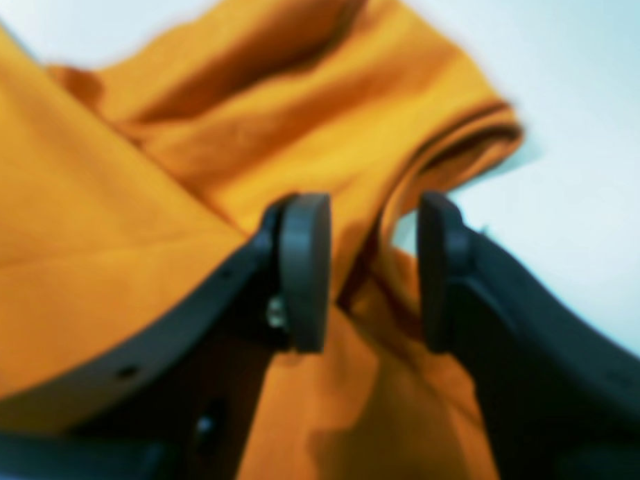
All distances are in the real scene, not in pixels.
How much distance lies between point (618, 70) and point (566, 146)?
0.130 feet

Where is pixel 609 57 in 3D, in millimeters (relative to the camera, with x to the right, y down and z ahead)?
(117, -74, 140)

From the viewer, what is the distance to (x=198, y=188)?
170 mm

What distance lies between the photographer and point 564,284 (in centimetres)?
12.7

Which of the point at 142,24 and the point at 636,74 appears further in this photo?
the point at 142,24

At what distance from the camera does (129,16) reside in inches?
8.33

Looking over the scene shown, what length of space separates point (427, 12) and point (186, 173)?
0.130 m

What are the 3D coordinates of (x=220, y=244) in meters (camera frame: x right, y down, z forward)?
(-0.039, 0.002, 0.157)

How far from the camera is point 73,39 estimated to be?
21.7 cm

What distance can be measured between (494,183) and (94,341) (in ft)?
0.550

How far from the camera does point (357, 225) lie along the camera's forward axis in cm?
13.5

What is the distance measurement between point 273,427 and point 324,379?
27 millimetres

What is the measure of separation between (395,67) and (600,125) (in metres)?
0.084

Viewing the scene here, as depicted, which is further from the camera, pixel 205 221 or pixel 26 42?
pixel 26 42

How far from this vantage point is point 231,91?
0.567 ft

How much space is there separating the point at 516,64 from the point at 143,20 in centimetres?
18.6

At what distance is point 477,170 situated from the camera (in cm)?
13.8

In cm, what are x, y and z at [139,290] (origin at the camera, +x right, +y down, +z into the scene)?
(-7.0, 2.0, 16.1)

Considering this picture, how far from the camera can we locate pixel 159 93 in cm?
17.1

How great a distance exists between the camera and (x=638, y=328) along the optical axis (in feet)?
0.386

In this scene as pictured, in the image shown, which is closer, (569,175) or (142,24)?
(569,175)
